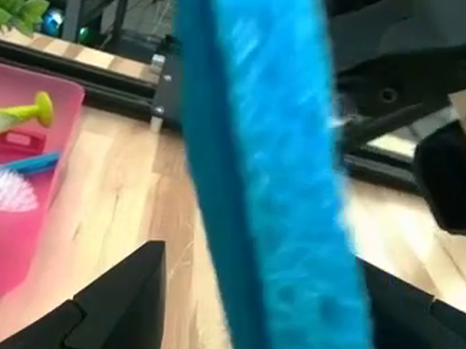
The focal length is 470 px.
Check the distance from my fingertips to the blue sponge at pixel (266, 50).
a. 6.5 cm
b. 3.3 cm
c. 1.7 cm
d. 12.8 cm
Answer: a
